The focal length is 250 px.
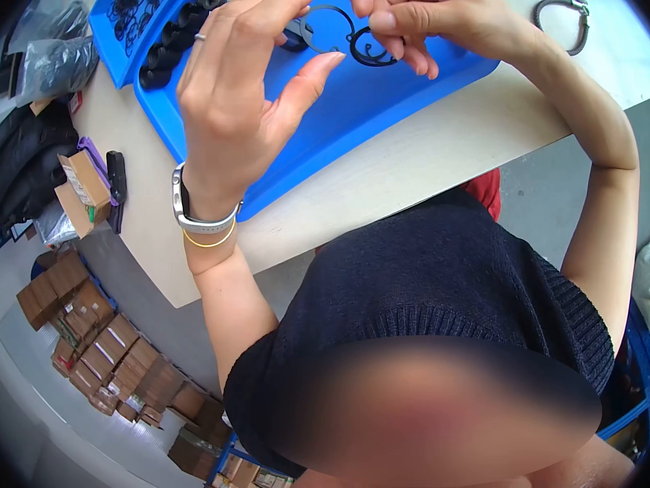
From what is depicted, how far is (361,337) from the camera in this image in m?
0.184

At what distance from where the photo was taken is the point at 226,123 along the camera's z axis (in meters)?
0.092

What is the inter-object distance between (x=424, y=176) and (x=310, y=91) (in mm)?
167

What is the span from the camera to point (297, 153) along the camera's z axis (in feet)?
0.751

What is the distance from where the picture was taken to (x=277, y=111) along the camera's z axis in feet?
0.406

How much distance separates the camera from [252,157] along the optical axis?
12.9 centimetres

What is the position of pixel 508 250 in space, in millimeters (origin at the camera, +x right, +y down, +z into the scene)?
(168, 7, 183)

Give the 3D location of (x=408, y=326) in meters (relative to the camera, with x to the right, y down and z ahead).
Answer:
(0.061, 0.061, 0.169)

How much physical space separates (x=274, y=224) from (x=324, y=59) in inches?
9.54

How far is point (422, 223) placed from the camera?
9.36 inches

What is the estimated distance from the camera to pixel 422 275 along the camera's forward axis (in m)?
0.203

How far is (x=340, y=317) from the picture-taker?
212 millimetres

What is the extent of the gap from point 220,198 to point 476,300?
20.3cm

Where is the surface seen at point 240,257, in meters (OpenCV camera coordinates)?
(-0.117, 0.019, 0.332)

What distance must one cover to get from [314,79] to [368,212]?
18.7cm

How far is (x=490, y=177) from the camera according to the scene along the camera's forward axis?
0.350m
